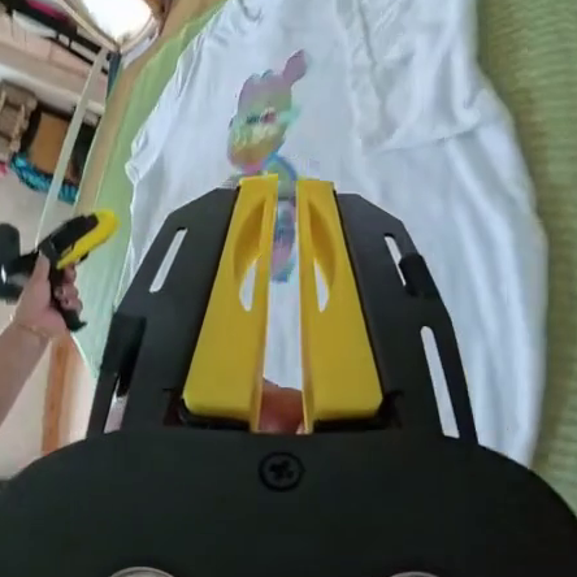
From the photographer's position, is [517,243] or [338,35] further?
[338,35]

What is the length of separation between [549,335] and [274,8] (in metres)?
0.43

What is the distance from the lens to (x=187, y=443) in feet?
0.18

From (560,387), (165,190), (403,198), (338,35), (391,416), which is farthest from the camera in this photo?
(165,190)

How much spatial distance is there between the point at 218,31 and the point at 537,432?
585 millimetres

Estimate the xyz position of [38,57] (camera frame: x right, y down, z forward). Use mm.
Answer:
(-1443, -1206, 1465)

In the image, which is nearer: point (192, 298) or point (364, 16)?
point (192, 298)

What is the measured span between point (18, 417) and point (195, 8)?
11.559 ft

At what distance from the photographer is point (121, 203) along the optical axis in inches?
25.71

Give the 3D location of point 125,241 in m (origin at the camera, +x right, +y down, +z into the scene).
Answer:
(-0.278, -0.071, 0.584)

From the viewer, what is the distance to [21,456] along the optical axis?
2.73 m

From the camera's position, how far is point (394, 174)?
0.22 meters

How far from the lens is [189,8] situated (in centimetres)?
59.2

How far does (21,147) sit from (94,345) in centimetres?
212.2

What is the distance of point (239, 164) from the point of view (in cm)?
35.3

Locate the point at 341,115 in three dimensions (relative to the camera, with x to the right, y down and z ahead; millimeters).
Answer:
(43, -133, 260)

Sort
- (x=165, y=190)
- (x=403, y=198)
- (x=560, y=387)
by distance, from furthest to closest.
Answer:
(x=165, y=190) > (x=403, y=198) > (x=560, y=387)

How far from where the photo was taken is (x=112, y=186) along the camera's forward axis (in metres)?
0.72

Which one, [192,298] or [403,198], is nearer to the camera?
[192,298]

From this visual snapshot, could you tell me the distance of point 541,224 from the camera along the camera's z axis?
0.15 meters

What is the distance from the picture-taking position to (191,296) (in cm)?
8.0

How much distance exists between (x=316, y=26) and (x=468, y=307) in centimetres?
29.5

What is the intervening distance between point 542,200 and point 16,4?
1.55 metres
